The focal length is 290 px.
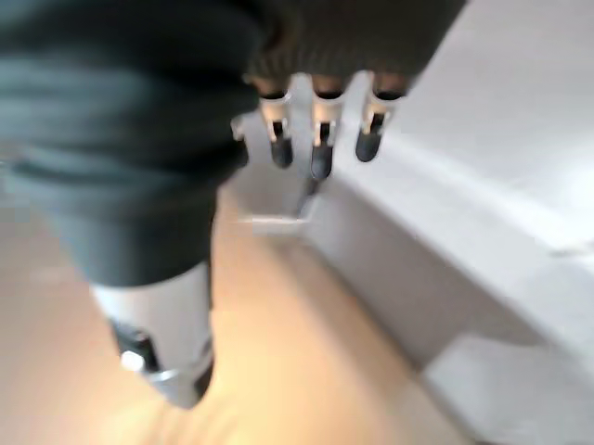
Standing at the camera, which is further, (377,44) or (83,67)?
(377,44)

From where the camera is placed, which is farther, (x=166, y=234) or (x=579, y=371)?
(x=579, y=371)

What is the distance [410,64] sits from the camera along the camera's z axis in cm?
8.2

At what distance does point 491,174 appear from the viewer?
26.46 inches

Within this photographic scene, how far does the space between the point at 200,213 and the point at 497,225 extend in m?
0.789

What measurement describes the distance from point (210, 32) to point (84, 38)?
0.059 feet

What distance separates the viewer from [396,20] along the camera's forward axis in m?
0.066

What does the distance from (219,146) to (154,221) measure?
2.1cm

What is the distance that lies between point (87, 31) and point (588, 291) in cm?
81.4

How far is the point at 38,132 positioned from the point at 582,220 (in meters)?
0.794

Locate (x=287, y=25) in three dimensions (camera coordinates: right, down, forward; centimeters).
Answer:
(0.1, -4.4, 6.1)

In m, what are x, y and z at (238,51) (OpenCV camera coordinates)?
(-0.008, -0.033, 0.053)

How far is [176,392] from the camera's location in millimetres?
89

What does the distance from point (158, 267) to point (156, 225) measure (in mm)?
11

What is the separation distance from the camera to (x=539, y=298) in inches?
24.33

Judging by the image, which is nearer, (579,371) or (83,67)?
(83,67)

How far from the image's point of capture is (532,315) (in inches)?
24.79

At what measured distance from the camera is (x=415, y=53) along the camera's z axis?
0.077m

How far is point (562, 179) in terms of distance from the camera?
1.883 feet

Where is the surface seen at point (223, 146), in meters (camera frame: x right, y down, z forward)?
(-0.013, -0.020, 0.063)

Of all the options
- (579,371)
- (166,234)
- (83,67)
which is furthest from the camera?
(579,371)

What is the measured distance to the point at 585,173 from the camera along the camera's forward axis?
54.6cm

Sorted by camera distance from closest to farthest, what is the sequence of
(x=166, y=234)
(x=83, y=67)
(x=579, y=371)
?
(x=83, y=67) → (x=166, y=234) → (x=579, y=371)
